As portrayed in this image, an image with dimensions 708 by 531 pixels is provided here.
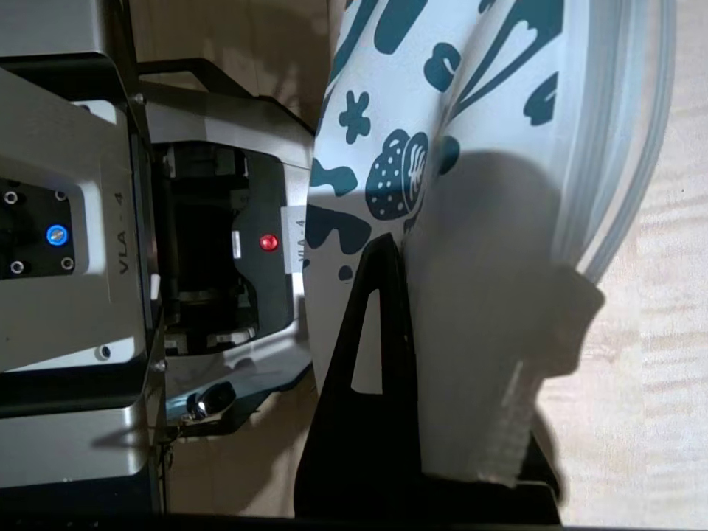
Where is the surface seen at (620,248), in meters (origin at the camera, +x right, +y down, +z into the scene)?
(0.120, -0.007, 0.211)

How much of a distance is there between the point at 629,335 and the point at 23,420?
1.328 ft

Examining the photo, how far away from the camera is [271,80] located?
3.275 ft

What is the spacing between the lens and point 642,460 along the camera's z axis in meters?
0.212

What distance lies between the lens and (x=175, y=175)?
78.8 cm

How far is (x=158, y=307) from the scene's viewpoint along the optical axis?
0.400m

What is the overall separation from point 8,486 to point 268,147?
531 millimetres

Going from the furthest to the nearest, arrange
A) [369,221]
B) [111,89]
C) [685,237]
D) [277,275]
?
[277,275] > [111,89] > [685,237] > [369,221]

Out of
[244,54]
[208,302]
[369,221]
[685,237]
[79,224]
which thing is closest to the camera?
[369,221]

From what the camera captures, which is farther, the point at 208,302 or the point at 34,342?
the point at 208,302

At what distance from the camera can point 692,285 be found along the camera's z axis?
0.210 metres

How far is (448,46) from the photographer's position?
10.7 centimetres

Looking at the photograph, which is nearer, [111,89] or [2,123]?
[2,123]

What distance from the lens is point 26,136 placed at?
0.251 metres

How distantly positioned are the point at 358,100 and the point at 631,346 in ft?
0.565

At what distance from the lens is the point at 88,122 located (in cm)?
31.8

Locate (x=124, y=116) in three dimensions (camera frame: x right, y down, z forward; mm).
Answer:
(-179, -116, 372)

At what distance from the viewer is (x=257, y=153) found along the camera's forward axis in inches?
29.17

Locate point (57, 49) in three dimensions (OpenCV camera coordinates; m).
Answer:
(-0.217, -0.159, 0.349)

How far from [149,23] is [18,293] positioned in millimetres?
991

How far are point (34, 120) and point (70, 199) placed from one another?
0.082 m

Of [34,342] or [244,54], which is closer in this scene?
[34,342]

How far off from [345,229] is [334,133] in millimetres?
26
